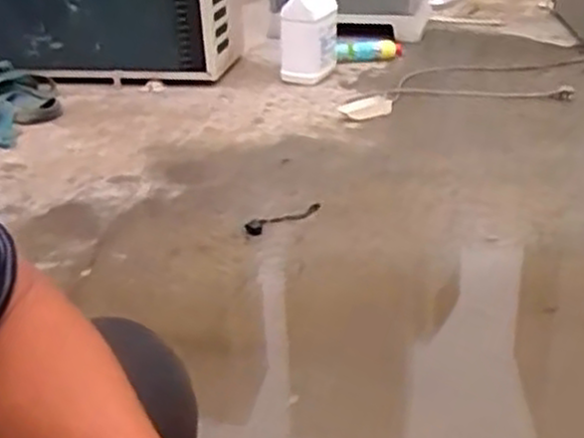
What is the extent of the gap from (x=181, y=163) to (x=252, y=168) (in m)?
0.17

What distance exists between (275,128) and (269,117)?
0.314ft

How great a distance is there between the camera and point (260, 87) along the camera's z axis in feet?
7.43

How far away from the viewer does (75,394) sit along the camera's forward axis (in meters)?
0.41

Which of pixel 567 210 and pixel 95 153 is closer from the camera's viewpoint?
pixel 567 210

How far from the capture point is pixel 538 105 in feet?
6.52

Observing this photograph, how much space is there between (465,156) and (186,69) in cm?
96.9

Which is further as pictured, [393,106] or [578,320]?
[393,106]

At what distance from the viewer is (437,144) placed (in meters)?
1.78

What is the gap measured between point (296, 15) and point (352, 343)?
4.379 ft

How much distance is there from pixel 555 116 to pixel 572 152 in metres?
0.25

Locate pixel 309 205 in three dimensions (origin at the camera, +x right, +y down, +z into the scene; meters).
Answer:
(0.034, -0.026, 1.503)

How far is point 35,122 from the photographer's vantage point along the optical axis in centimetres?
207.6

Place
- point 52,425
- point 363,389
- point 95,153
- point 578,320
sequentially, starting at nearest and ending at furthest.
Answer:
1. point 52,425
2. point 363,389
3. point 578,320
4. point 95,153

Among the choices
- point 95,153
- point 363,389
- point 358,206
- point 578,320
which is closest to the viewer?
point 363,389

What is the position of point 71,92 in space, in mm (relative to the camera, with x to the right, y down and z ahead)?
(-668, -383, 2356)

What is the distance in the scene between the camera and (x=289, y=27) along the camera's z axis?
225.4 cm

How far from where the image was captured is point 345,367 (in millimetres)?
1080

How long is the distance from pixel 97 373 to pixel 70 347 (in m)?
0.02

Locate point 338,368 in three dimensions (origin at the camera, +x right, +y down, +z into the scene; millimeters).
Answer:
(65, 207, 1081)

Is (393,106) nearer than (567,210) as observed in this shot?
No

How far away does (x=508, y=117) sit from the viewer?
6.247ft

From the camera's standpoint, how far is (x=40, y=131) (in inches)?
79.80
